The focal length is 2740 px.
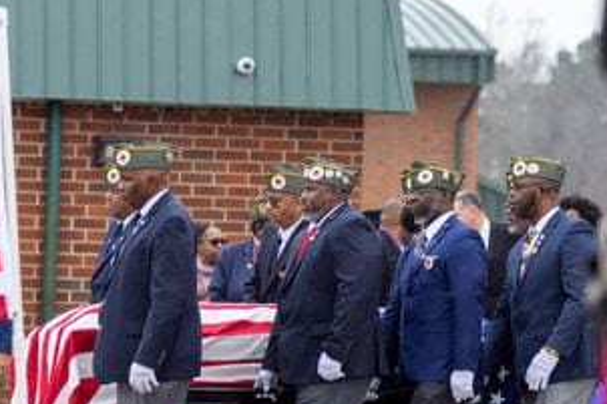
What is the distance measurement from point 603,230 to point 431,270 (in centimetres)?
919

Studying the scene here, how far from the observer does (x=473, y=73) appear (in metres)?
33.3

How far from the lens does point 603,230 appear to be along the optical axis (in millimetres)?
4508

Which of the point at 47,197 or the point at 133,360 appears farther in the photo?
the point at 47,197

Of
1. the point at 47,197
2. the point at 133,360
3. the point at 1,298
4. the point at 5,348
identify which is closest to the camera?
the point at 1,298

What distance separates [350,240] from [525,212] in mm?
1008

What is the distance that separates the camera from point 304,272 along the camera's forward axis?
13.6 metres

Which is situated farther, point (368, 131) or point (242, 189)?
point (368, 131)

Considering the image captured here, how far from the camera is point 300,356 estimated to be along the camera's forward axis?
1349 cm

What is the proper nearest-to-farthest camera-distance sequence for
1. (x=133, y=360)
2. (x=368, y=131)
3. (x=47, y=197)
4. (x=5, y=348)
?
(x=133, y=360), (x=5, y=348), (x=47, y=197), (x=368, y=131)

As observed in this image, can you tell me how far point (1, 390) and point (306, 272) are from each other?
34.1 ft

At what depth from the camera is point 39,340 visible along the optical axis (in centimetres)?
1461

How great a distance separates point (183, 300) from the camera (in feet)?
43.2

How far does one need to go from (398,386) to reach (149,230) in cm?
166

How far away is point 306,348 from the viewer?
44.3ft

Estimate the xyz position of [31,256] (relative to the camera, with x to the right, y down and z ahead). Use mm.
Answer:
(-2345, 467, 23588)

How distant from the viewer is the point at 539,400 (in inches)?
532

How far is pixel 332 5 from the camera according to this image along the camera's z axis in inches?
948

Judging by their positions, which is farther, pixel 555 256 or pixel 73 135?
pixel 73 135

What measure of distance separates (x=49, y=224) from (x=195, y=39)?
2.03 m

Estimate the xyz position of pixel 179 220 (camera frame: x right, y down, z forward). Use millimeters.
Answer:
(-598, 88, 13259)

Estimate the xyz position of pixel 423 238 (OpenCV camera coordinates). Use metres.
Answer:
(0.60, 0.18, 13.81)

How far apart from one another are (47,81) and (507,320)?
10.1m
